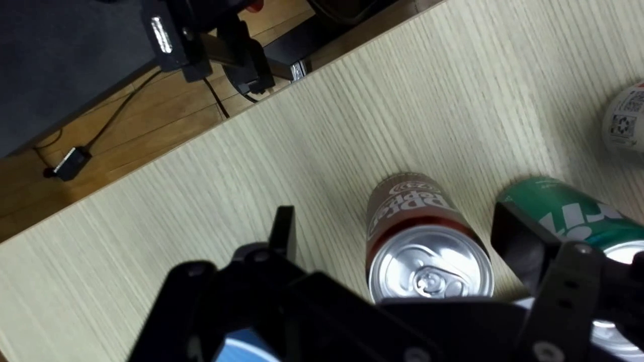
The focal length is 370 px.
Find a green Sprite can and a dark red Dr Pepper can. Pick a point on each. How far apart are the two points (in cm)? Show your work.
Green Sprite can: at (573, 211), depth ~ 18.6 cm
Dark red Dr Pepper can: at (412, 211), depth ~ 17.2 cm
Offset in the image plane ~ 8.4 cm
Depth offset = 18.6 - 17.2 = 1.4 cm
Distance = sqrt(offset in the image plane**2 + depth offset**2) = sqrt(8.4**2 + 1.4**2) = 8.5 cm
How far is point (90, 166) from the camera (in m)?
1.219
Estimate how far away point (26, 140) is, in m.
0.278
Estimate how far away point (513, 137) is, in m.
0.248
